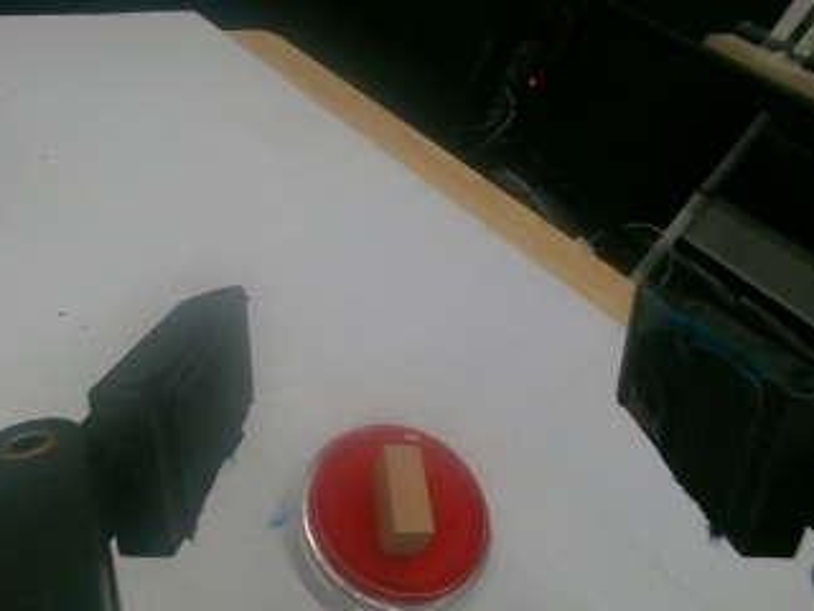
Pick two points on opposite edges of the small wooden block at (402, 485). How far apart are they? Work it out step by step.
Real size ≈ 4.2 cm
Edge pixels: (398, 443), (409, 557)
Size in the image = √((409 − 398)² + (557 − 443)²) = 115 px
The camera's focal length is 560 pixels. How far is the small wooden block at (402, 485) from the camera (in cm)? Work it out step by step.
Distance = focal length × real size ÷ size in the image = 560 × 4.2 ÷ 115 = 20.5 cm
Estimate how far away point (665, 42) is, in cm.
100.8
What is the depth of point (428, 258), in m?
0.377
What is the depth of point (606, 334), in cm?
37.7
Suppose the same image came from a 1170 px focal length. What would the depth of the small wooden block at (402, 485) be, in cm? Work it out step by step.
Distance = focal length × real size ÷ size in the image = 1170 × 4.2 ÷ 115 = 42.7 cm
